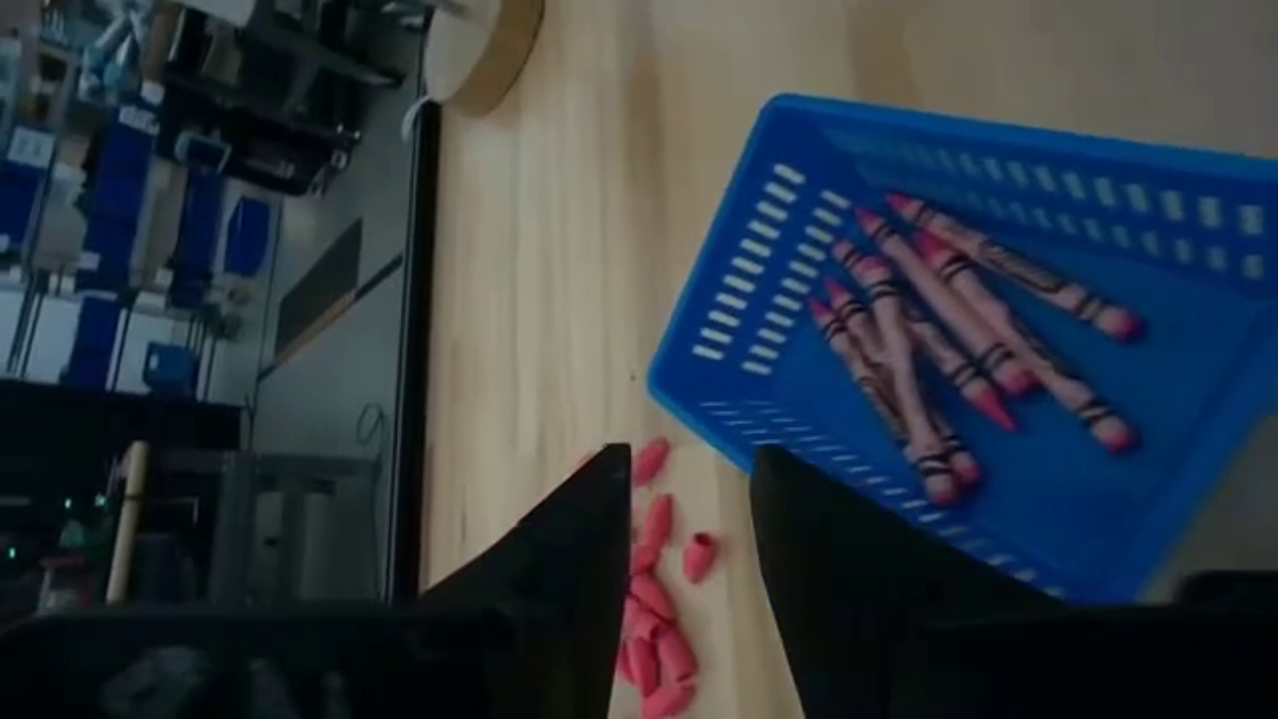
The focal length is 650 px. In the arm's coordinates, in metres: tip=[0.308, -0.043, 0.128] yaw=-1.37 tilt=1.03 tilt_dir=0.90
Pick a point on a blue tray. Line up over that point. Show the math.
Blue tray: pixel (1147, 218)
Where the gripper would land: (994, 533)
Error right in the picture: about 0.060 m
Error up in the picture: about 0.067 m
Picture right, in the arm's axes = (cos(yaw), sin(yaw)) = (cos(-1.37), sin(-1.37)) = (0.199, -0.980)
Picture up, in the arm's axes = (-sin(yaw), cos(yaw)) = (0.980, 0.199)
Move = error right * picture right + error up * picture up = 0.060 * (0.199, -0.980) + 0.067 * (0.980, 0.199) = (0.078, -0.045) m
New position = tip + move = (0.308, -0.043) + (0.078, -0.045) = (0.386, -0.088) m
Distance to move = sqrt(0.078^2 + (-0.045)^2) = 0.090 m
Lined up before the move (within 0.02 m)? 0.090 >= 0.02, so no
